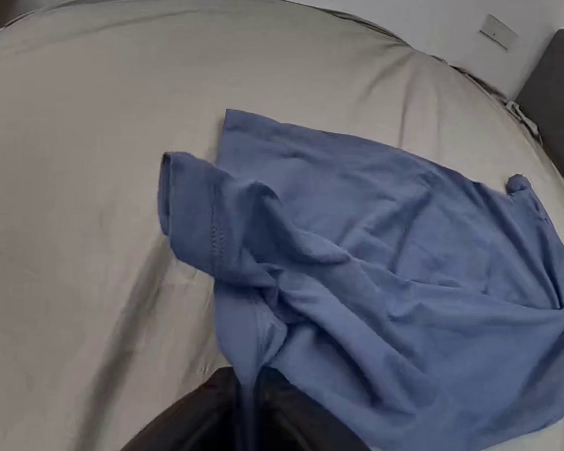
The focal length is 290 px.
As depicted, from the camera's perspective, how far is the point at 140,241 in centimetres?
19.2

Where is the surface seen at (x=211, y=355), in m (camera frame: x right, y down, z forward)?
(-0.042, 0.081, 0.161)

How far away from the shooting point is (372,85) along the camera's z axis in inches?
18.63

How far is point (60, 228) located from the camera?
0.589 feet

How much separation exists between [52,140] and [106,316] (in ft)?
0.694

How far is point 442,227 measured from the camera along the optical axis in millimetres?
279

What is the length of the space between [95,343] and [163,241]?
0.087 metres

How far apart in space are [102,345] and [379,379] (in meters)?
0.178

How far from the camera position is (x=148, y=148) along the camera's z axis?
24.8cm

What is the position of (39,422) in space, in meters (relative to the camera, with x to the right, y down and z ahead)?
(-0.146, 0.119, 0.102)

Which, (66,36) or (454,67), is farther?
(454,67)

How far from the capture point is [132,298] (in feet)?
0.550

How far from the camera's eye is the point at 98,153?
0.231 m

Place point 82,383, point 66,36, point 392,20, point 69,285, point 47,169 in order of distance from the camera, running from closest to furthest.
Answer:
point 82,383 < point 69,285 < point 47,169 < point 66,36 < point 392,20

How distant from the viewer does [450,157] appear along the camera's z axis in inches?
15.58

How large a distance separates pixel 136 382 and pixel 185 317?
0.174ft

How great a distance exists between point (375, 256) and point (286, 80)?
0.298 m

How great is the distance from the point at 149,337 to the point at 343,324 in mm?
122

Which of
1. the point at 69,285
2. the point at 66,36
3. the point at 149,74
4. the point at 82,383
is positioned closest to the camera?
the point at 82,383

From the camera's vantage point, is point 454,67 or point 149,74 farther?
point 454,67

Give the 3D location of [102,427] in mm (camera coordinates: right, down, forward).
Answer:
(-102, 118, 116)

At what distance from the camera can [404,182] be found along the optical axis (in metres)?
0.297

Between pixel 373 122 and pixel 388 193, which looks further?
pixel 373 122
